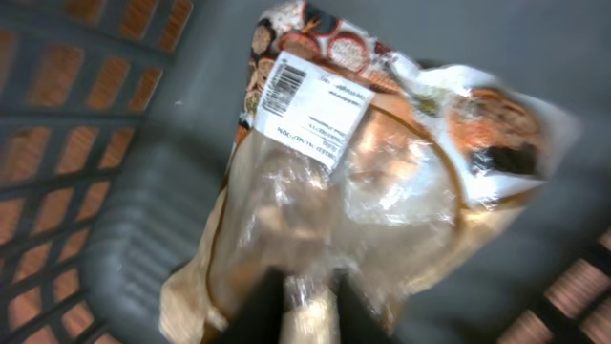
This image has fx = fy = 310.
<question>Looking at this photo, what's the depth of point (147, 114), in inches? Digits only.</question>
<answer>6.8</answer>
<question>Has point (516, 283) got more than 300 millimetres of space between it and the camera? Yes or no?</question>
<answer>No</answer>
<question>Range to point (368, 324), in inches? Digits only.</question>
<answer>2.4</answer>
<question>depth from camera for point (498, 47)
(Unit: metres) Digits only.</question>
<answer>0.154</answer>
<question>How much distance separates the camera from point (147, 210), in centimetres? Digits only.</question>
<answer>20.1</answer>
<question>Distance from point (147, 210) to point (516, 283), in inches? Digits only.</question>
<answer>8.9</answer>
